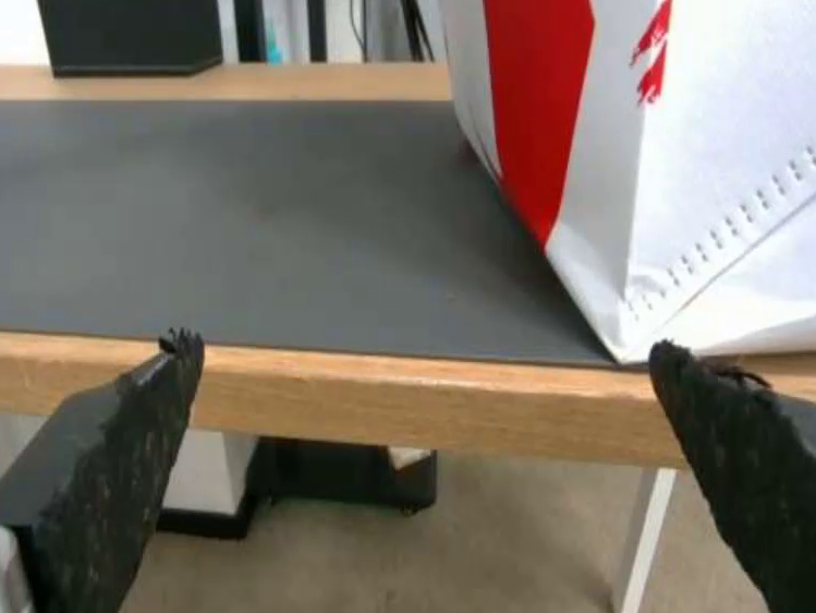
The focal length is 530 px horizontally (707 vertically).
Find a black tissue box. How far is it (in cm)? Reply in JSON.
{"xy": [111, 22], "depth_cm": 69.7}
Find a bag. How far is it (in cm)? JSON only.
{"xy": [681, 120], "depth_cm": 18.0}
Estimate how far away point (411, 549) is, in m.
1.189
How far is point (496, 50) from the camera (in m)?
0.225
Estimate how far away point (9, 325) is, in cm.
24.5
